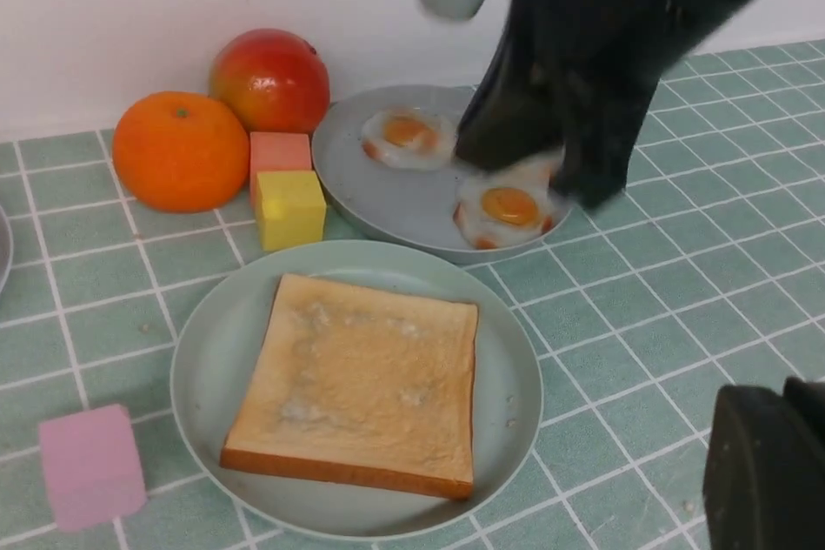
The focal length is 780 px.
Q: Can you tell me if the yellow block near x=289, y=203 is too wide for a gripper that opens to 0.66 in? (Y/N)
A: Y
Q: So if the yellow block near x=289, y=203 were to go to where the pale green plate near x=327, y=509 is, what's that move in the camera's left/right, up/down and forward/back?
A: Right 1.6 in, down 5.6 in and back 4.0 in
